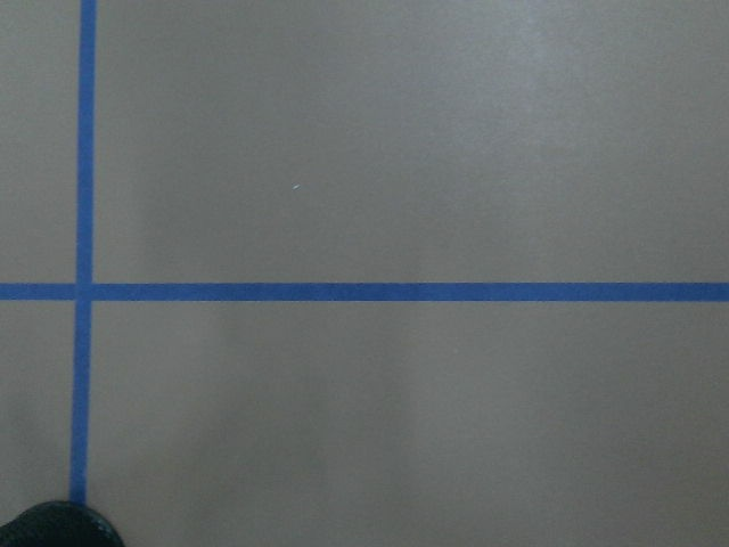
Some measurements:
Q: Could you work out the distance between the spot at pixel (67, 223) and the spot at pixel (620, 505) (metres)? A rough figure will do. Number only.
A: 0.34
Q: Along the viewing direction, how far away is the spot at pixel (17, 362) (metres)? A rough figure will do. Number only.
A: 0.30
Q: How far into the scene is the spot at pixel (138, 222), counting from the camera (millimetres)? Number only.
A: 305
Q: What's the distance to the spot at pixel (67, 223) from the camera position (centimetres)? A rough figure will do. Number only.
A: 31
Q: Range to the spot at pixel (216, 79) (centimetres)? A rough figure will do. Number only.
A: 31
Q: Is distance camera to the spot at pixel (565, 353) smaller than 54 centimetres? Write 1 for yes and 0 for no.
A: 1
